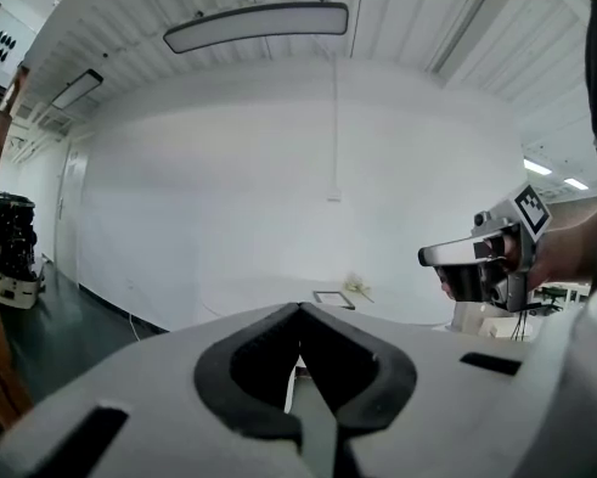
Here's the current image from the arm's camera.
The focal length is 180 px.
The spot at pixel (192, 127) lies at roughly 1.28 meters from the camera.
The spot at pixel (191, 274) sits 1.33 meters from the camera.
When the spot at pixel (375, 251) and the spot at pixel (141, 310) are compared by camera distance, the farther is the spot at pixel (141, 310).
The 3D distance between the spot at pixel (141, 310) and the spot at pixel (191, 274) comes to 0.79 meters.
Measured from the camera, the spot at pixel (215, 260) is 1.31 meters away.
